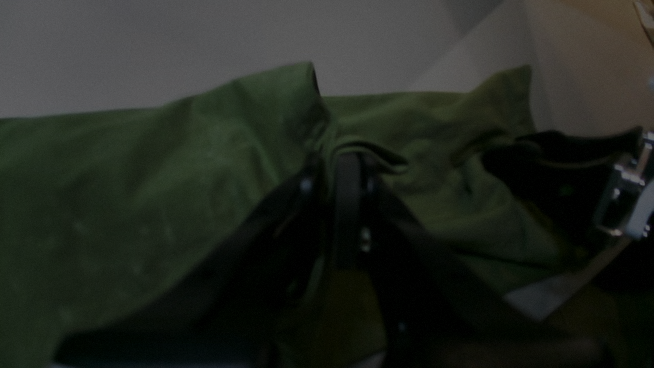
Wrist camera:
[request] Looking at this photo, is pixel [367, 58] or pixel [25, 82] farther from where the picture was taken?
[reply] pixel [367, 58]
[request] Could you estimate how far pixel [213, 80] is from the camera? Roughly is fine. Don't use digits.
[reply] seventeen centimetres
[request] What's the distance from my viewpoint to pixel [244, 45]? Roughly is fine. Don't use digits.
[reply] nineteen centimetres
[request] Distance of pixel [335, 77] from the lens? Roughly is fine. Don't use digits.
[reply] twenty centimetres
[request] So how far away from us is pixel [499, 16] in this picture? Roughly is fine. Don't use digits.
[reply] thirty-one centimetres
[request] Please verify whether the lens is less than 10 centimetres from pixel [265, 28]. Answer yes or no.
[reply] no
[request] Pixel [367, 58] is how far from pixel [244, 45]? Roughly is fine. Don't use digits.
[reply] nine centimetres
